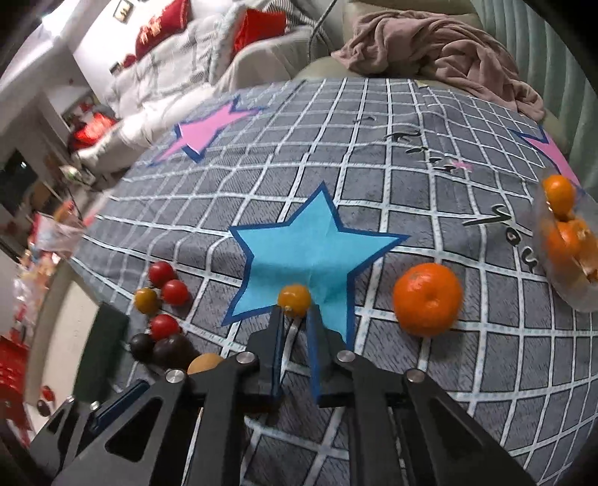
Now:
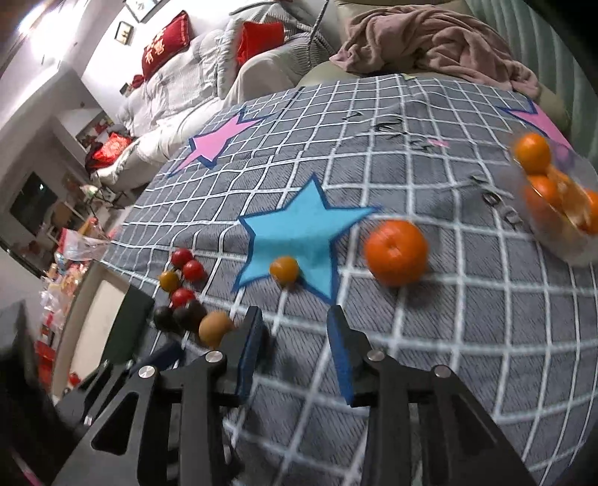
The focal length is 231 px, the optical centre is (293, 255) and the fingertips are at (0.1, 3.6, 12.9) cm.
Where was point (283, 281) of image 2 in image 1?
[293, 314]
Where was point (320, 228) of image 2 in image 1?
[333, 255]
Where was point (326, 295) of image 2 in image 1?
[342, 339]
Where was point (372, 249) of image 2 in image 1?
[405, 296]
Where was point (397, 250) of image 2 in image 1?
[435, 302]
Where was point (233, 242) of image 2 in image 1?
[224, 261]
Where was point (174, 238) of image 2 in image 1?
[152, 244]
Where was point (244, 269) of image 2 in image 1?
[239, 297]
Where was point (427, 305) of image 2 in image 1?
[448, 353]
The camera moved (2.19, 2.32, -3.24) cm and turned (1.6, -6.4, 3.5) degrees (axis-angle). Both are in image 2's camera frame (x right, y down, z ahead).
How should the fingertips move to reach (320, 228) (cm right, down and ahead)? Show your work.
In image 1: (333, 255)
Lens distortion: small
With the camera's turn undone = (333, 255) rotated by (-1.6, 6.4, -3.5) degrees = (360, 258)
Parallax in x = 360 − 320 = 40 px
Pixels from centre = 360 − 293 = 67 px
Depth = (focal length × move right − pixels from centre × move ahead) ÷ parallax = (231 × 2.19 − 67 × (-3.24)) ÷ 40 = (505.89 − (-217.08)) ÷ 40 = 722.97 ÷ 40 = 18.1 cm
Right of the camera = (x − centre x) × depth ÷ focal length = (320 − 293) × 18.1 ÷ 231 = 2.1 cm
Down from the camera = (y − centre y) × depth ÷ focal length = (228 − 255) × 18.1 ÷ 231 = -2.1 cm
From the fingertips = (right, down, depth) − fingertips = (2.1, -2.1, 18.1) − (0.1, 3.6, 12.9) = (2.0, -5.7, 5.2) cm
Would the fingertips close on that exact spot? no
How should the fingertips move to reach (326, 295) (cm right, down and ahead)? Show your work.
In image 1: (342, 339)
Lens distortion: small
With the camera's turn undone = (342, 339) rotated by (-1.6, 6.4, -3.5) degrees = (376, 345)
Parallax in x = 376 − 326 = 50 px
Pixels from centre = 376 − 293 = 83 px
Depth = (focal length × move right − pixels from centre × move ahead) ÷ parallax = (231 × 2.19 − 83 × (-3.24)) ÷ 50 = (505.89 − (-268.92)) ÷ 50 = 774.81 ÷ 50 = 15.5 cm
Right of the camera = (x − centre x) × depth ÷ focal length = (326 − 293) × 15.5 ÷ 231 = 2.2 cm
Down from the camera = (y − centre y) × depth ÷ focal length = (295 − 255) × 15.5 ÷ 231 = 2.7 cm
From the fingertips = (right, down, depth) − fingertips = (2.2, 2.7, 15.5) − (0.1, 3.6, 12.9) = (2.1, -0.9, 2.6) cm
Would the fingertips close on that exact spot? no
